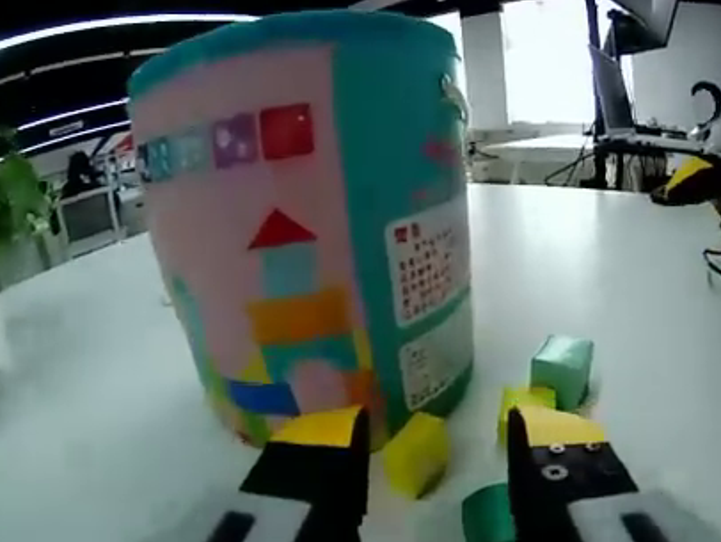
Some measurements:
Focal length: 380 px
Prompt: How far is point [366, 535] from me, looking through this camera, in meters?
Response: 0.134

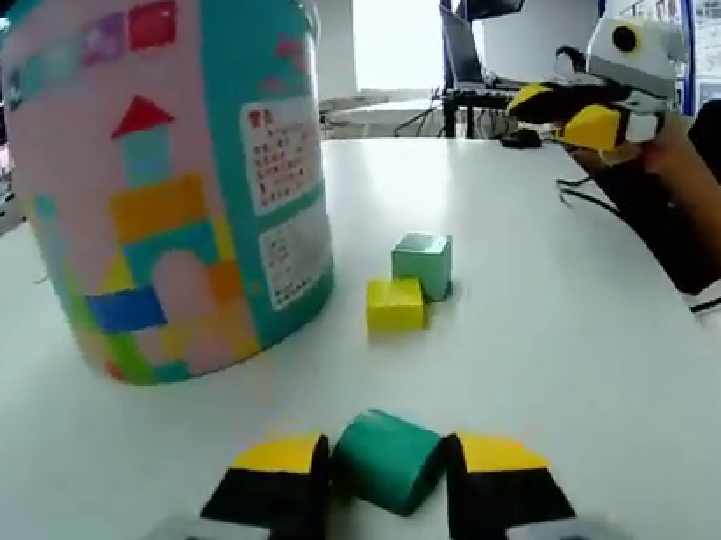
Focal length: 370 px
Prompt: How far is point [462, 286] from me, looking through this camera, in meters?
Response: 0.222

